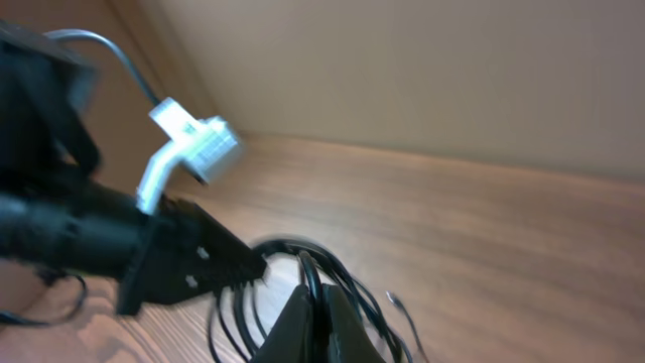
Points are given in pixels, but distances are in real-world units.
the spot at pixel column 169, row 76 ↔ the spot at pixel column 456, row 215 distance ... 837 mm
distance camera to the spot at pixel column 198, row 40 ... 871 mm
depth reading for the spot at pixel column 123, row 32 ... 823 mm
